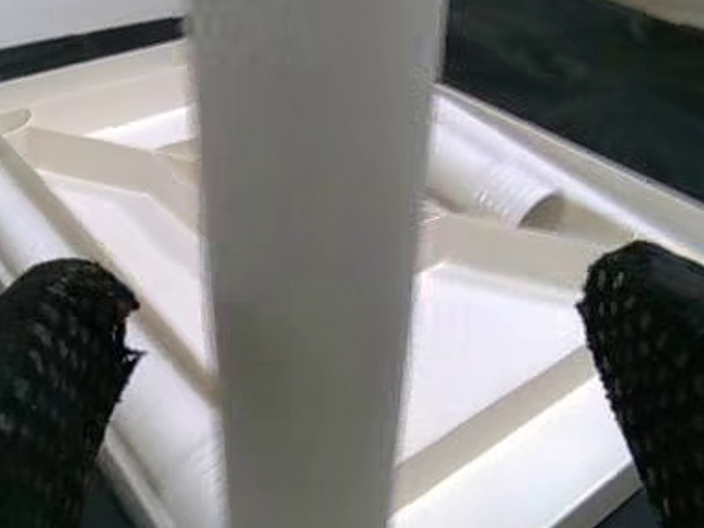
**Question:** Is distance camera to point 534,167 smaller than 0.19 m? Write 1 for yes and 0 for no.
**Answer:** 0

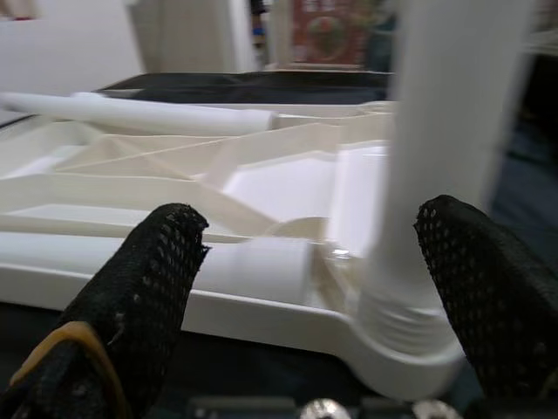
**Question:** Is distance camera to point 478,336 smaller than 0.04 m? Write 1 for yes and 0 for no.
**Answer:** 0

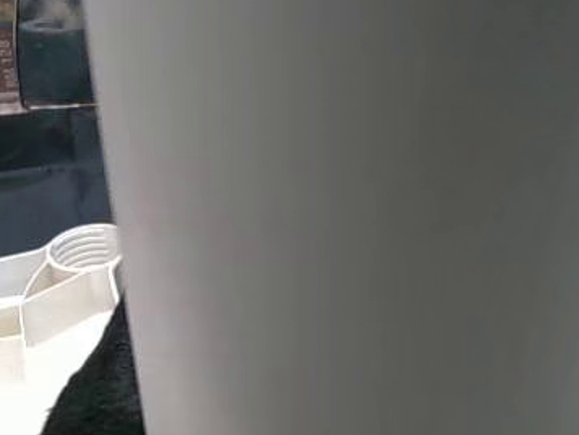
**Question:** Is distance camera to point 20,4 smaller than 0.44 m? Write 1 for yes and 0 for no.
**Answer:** 0

